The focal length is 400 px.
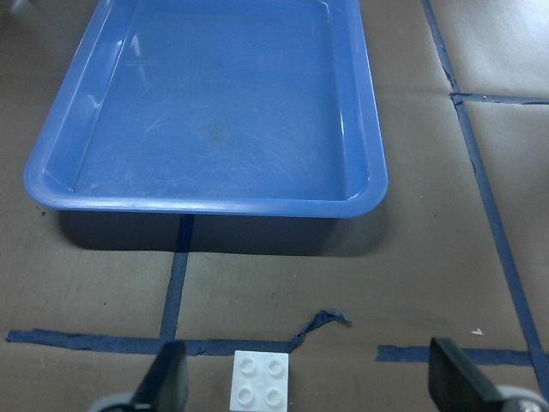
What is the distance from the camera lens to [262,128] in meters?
0.354

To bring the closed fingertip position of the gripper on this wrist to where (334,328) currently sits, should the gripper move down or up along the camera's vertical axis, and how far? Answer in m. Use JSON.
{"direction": "down", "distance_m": 0.022}

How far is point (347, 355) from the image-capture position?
0.252 m

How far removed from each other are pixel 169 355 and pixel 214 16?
40.8 cm

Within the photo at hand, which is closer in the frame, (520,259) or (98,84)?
(520,259)

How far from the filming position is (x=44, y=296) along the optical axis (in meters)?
0.268

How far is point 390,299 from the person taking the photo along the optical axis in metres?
0.273

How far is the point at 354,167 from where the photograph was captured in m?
0.318

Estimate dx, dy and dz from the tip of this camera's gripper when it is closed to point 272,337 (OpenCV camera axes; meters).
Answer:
(-0.014, 0.027, 0.097)

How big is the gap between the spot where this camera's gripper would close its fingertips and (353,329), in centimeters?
11.1

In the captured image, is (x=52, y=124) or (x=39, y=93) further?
(x=39, y=93)

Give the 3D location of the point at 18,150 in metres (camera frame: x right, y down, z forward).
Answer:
(-0.218, -0.047, 0.337)

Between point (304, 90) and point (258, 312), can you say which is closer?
point (258, 312)

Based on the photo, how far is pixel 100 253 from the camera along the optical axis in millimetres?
286

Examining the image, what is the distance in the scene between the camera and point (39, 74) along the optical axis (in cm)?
38.9

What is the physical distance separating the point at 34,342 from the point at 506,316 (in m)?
0.309

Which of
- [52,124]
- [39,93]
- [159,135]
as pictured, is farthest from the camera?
[39,93]

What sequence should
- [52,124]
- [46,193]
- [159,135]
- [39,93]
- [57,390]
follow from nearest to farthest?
[57,390], [46,193], [52,124], [159,135], [39,93]

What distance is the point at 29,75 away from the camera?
388mm

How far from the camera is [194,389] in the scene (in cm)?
23.9

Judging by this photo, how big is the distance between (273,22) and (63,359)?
37.8cm

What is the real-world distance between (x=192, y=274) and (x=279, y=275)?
6.1 centimetres

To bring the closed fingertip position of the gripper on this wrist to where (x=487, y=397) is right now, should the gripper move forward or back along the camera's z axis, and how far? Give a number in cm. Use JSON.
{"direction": "back", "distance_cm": 5.1}

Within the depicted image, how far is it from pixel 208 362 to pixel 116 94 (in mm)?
261

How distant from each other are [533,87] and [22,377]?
489mm

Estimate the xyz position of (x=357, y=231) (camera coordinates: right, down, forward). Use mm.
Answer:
(61, 19, 301)

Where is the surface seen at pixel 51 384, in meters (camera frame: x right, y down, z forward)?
(-0.135, 0.108, 0.238)
